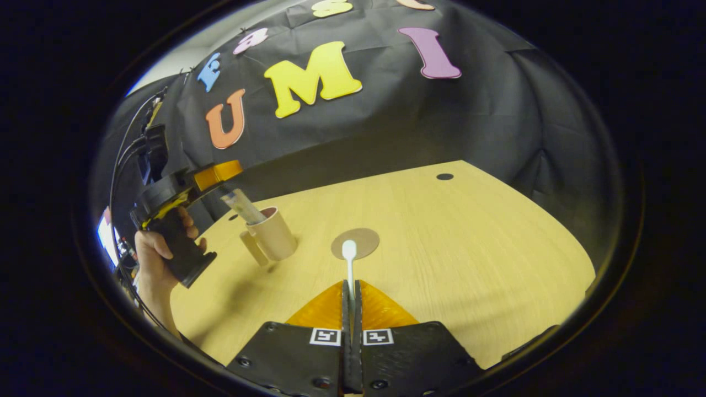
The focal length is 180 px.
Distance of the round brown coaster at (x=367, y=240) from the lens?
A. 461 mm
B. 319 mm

B

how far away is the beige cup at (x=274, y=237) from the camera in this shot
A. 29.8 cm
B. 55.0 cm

A

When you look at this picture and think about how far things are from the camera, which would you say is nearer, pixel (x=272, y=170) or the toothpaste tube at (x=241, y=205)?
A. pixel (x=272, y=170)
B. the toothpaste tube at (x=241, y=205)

B

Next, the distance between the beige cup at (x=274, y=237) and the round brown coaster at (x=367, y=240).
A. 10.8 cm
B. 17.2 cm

B

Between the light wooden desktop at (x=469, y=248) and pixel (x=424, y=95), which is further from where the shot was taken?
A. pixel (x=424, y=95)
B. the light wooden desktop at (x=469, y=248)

A

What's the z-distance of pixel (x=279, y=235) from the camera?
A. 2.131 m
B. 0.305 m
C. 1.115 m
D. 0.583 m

B

